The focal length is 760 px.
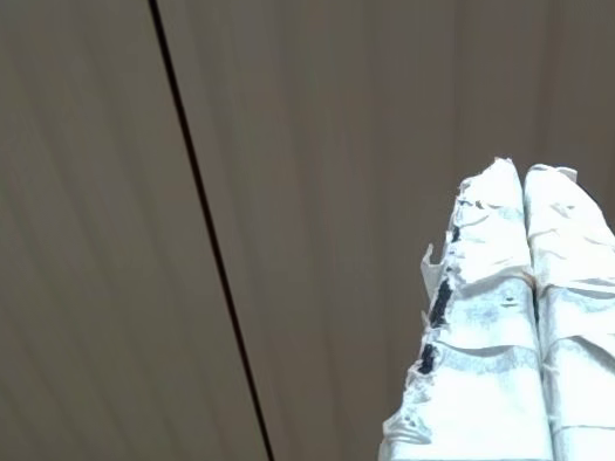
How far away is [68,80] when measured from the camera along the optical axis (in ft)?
1.491

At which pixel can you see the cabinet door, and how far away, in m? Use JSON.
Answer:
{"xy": [410, 40], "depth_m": 0.390}

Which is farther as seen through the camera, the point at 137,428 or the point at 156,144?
the point at 137,428

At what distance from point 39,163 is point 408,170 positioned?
222mm

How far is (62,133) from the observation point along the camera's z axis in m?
0.482

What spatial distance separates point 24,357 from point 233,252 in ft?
0.728

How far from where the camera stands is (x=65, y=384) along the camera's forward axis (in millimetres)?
656

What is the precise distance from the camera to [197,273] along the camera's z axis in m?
0.541

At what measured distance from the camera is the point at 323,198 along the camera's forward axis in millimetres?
473

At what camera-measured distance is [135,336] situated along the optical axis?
0.599 meters

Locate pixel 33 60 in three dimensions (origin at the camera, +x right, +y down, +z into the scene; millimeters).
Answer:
(-143, -91, 450)

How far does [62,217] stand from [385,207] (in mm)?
209

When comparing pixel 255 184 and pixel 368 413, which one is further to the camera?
pixel 368 413

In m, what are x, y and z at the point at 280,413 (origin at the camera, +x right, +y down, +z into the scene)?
(-0.020, 0.148, 0.634)

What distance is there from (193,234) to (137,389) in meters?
0.188

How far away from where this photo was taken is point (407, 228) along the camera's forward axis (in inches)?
18.74

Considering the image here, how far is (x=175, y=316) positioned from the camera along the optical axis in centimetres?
57.4
